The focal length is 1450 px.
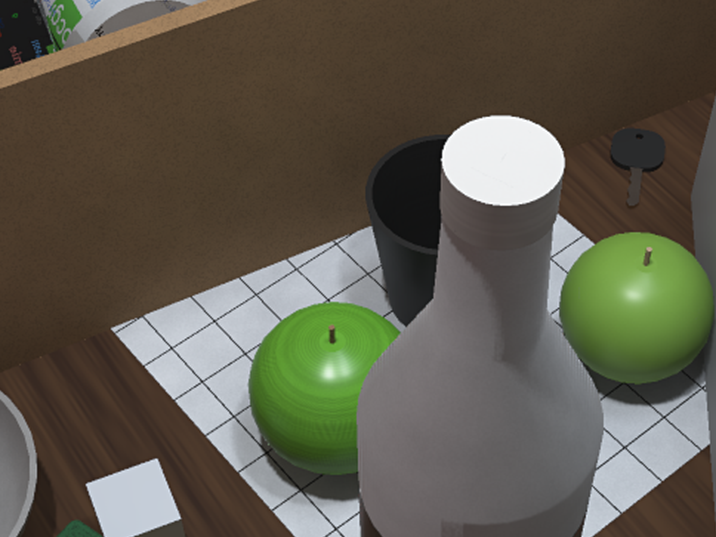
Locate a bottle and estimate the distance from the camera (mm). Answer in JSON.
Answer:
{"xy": [478, 434], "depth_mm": 410}

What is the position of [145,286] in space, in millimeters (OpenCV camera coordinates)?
(-101, 8, 693)

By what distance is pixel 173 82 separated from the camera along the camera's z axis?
1.989ft

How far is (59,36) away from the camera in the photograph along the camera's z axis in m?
0.729

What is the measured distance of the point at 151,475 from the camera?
2.018 feet

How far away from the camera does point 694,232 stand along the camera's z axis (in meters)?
0.733

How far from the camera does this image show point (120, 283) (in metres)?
0.683

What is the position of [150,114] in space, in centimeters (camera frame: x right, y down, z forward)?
(-8.8, -6.5, 61.3)

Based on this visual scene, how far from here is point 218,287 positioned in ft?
2.355

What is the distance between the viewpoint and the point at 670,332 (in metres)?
0.634

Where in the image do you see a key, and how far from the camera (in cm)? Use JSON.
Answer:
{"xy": [636, 157], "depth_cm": 76.3}

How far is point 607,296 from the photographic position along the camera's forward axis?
0.638 metres
